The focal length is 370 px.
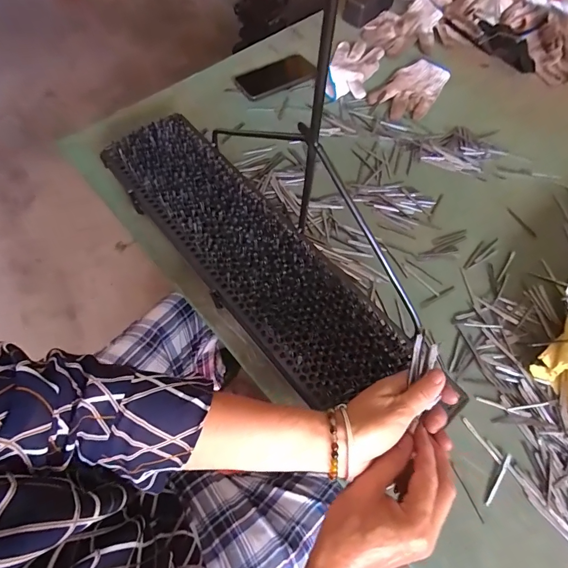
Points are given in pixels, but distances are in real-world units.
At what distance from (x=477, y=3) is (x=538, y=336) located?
784 millimetres

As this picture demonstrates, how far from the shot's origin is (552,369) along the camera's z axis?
18.91 inches

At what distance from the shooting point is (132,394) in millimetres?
293

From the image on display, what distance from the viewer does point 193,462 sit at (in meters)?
0.301

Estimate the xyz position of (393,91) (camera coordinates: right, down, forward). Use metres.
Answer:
(0.224, -0.392, 0.745)

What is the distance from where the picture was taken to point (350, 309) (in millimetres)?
449

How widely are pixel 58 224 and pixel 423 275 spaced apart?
127.8cm

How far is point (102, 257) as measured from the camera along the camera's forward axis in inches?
48.64

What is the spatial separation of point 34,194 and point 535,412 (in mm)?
1634

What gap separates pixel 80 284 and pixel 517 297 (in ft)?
4.020

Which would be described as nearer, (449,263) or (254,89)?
(449,263)

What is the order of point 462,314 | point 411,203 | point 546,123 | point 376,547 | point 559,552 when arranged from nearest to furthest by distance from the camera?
point 376,547
point 559,552
point 462,314
point 411,203
point 546,123

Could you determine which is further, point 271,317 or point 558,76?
point 558,76

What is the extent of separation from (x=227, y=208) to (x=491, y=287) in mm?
415

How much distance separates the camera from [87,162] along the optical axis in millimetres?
676

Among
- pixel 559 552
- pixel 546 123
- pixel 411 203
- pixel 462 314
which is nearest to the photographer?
pixel 559 552

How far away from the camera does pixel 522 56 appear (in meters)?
0.770

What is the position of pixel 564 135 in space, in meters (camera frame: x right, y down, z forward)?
(0.541, -0.287, 0.705)

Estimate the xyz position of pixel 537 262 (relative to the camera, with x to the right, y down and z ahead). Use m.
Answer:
(0.402, -0.035, 0.578)

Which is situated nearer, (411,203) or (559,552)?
(559,552)

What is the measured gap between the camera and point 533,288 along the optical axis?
21.90 inches

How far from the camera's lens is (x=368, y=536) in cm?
27.0

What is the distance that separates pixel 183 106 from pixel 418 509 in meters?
0.750
